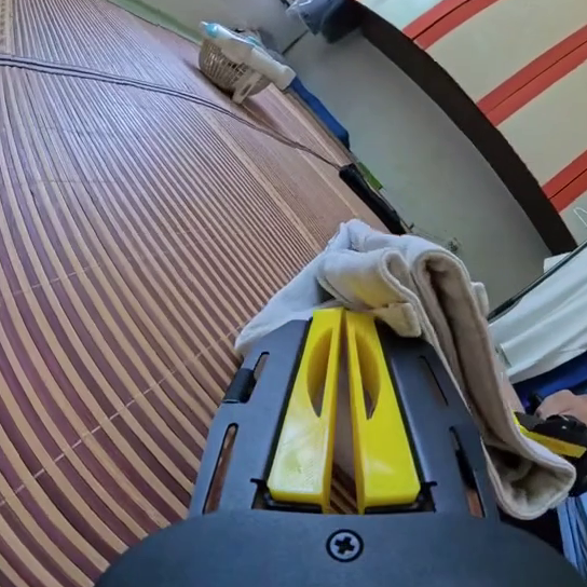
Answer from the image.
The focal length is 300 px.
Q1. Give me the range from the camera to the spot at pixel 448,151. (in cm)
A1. About 208 centimetres

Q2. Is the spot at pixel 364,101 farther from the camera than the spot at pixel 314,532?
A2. Yes

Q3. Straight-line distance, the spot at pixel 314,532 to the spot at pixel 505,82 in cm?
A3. About 250 centimetres

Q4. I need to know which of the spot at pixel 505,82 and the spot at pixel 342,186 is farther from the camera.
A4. The spot at pixel 505,82

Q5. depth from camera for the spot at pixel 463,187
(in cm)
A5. About 209 centimetres

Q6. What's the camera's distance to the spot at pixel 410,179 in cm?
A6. About 218 centimetres

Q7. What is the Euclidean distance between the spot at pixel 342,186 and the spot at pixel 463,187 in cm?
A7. About 150 centimetres

